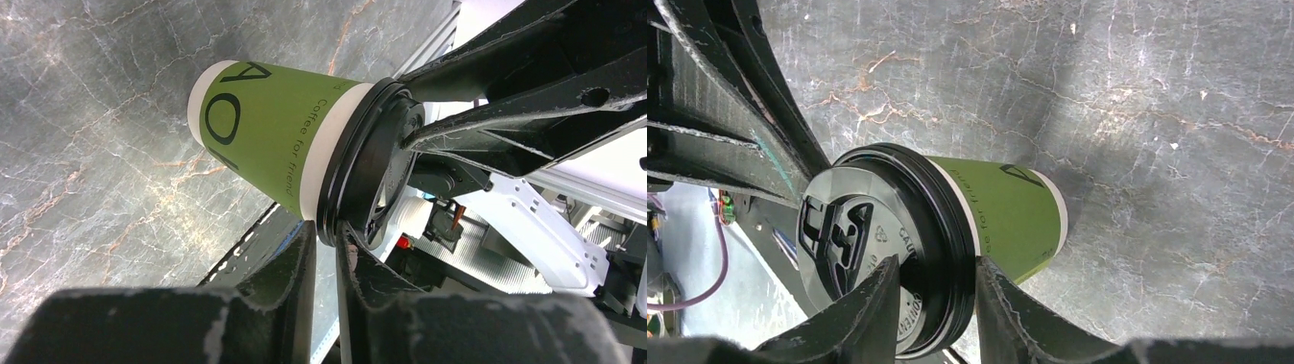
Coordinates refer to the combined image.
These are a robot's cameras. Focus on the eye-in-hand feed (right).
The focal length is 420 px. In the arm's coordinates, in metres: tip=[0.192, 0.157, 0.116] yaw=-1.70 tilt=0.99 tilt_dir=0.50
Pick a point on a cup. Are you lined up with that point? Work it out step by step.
Cup: at (1013, 216)
Where the gripper would land if lowered vertically: (1023, 240)
Offset right in the image ≈ 0.002 m
Offset up in the image ≈ 0.012 m
Image right, in the arm's axes = (cos(yaw), sin(yaw)) = (cos(-1.70), sin(-1.70)) = (-0.129, -0.992)
Image up, in the arm's axes = (-sin(yaw), cos(yaw)) = (0.992, -0.129)
Move = offset right × image right + offset up × image up = 0.002 × (-0.129, -0.992) + 0.012 × (0.992, -0.129) = (0.012, -0.004) m
Target = tip + move = (0.192, 0.157) + (0.012, -0.004) = (0.204, 0.153) m
Distance to move = √(0.012² + (-0.004)²) = 0.013 m
Lined up (within 0.02 m)? 0.013 < 0.02, so yes
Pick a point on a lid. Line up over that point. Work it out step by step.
Lid: at (863, 235)
Where the gripper would land if lowered vertically: (1023, 240)
Offset right in the image ≈ -0.024 m
Offset up in the image ≈ 0.009 m
Image right, in the arm's axes = (cos(yaw), sin(yaw)) = (cos(-1.70), sin(-1.70)) = (-0.129, -0.992)
Image up, in the arm's axes = (-sin(yaw), cos(yaw)) = (0.992, -0.129)
Move = offset right × image right + offset up × image up = -0.024 × (-0.129, -0.992) + 0.009 × (0.992, -0.129) = (0.012, 0.023) m
Target = tip + move = (0.192, 0.157) + (0.012, 0.023) = (0.204, 0.180) m
Distance to move = √(0.012² + 0.023²) = 0.026 m
Lined up already (within 0.02 m)? 0.026 ≥ 0.02, so no
